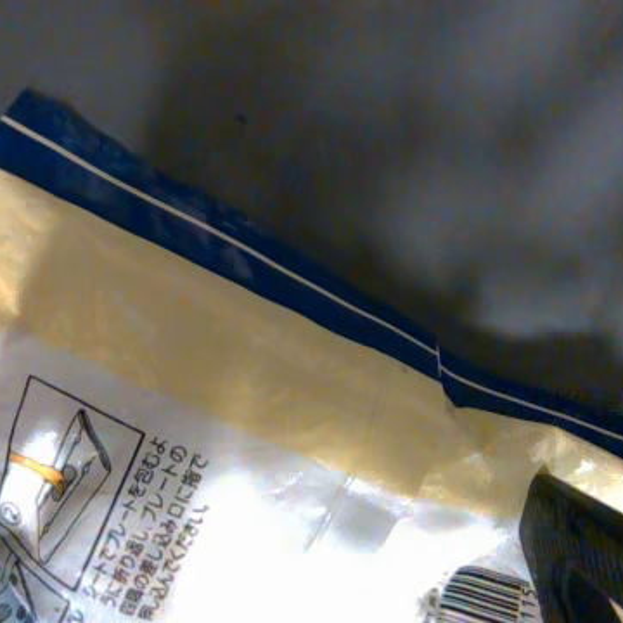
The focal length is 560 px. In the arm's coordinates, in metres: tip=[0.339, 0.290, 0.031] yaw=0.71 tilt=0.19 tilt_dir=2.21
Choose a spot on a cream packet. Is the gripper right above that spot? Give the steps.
Cream packet: pixel (248, 431)
Where the gripper would land: (244, 511)
Offset right in the image ≈ 0.000 m
Offset up in the image ≈ 0.017 m
Image right, in the arm's axes = (cos(yaw), sin(yaw)) = (cos(0.71), sin(0.71)) = (0.758, 0.652)
Image up, in the arm's axes = (-sin(yaw), cos(yaw)) = (-0.652, 0.758)
Move = offset right × image right + offset up × image up = 0.000 × (0.758, 0.652) + 0.017 × (-0.652, 0.758) = (-0.011, 0.013) m
Goal = tip + move = (0.339, 0.290) + (-0.011, 0.013) = (0.328, 0.303) m
Distance to move = √((-0.011)² + 0.013²) = 0.017 m
Lined up (within 0.02 m)? 0.017 < 0.02, so yes
